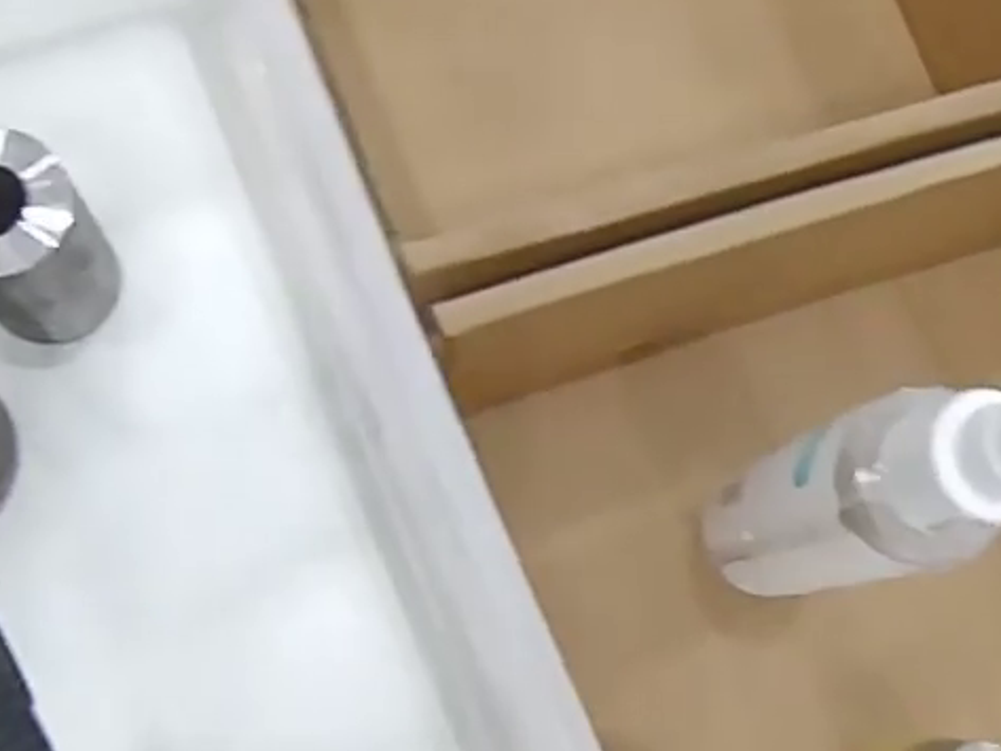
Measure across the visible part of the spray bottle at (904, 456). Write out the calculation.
Real span ≈ 3.9 cm
Opposite edges: (880, 396), (949, 567)
Apparent span = √((949 − 880)² + (567 − 396)²) = 184 px
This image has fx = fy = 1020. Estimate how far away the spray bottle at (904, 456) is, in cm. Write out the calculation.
Distance from the camera = focal length × real span / apparent span = 1020 × 3.9 / 184 = 21.6 cm
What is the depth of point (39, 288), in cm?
24.8
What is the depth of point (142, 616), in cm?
27.5
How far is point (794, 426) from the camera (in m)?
0.310
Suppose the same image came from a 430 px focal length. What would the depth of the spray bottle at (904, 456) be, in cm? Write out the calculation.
Distance from the camera = focal length × real span / apparent span = 430 × 3.9 / 184 = 9.1 cm
